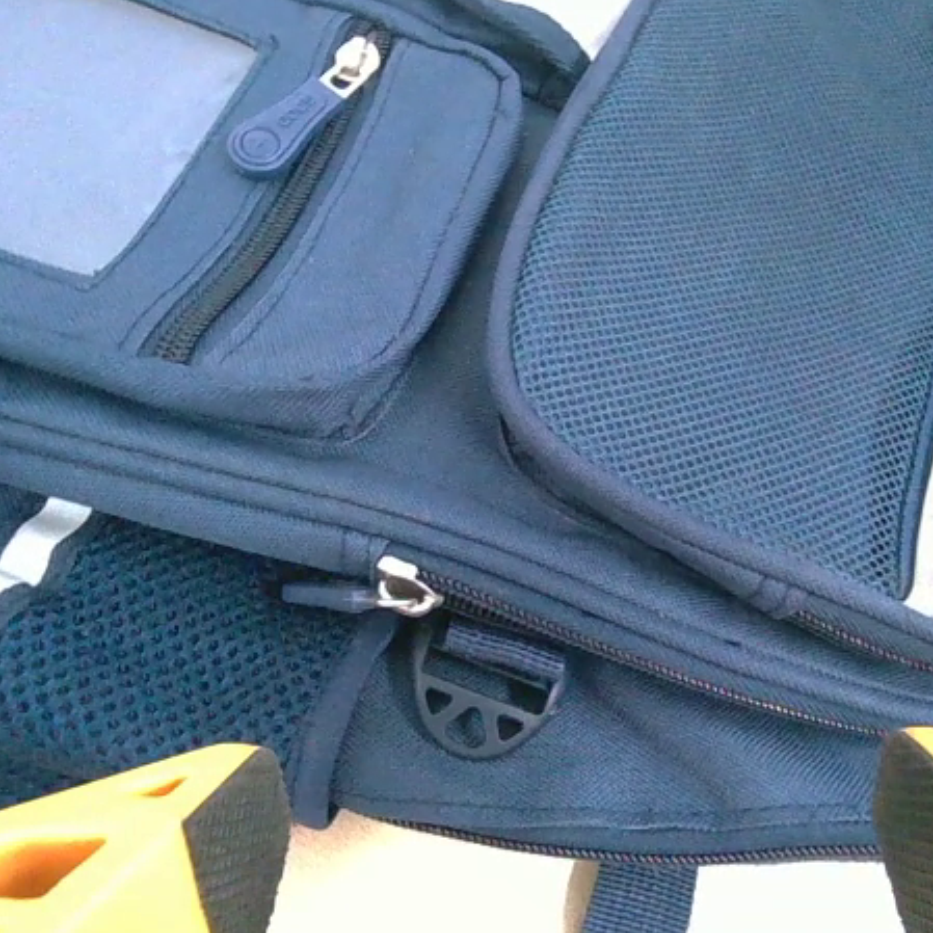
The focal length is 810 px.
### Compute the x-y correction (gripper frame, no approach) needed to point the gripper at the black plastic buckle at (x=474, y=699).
1.8 cm to the left, then 3.4 cm down.

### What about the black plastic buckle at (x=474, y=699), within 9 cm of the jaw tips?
Yep.

